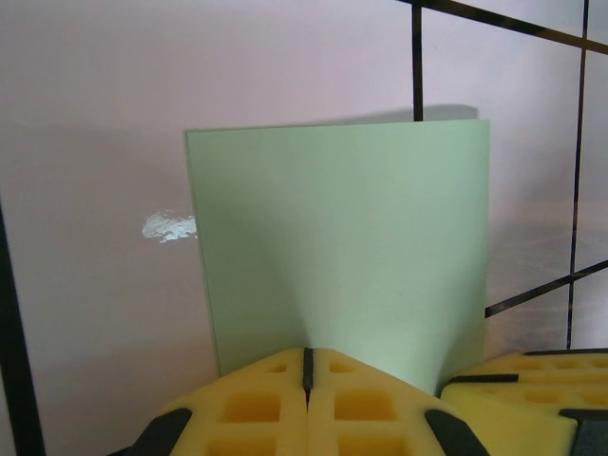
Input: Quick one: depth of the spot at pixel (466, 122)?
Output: 12.0cm
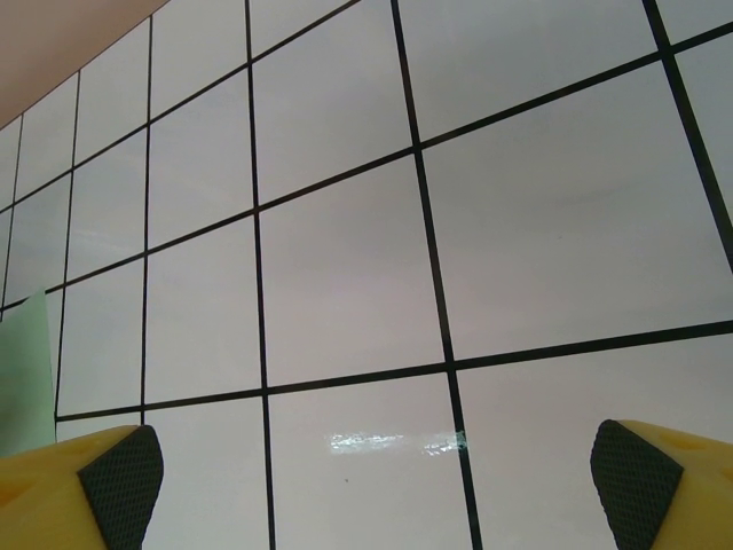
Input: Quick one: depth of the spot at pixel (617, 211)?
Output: 16.3cm
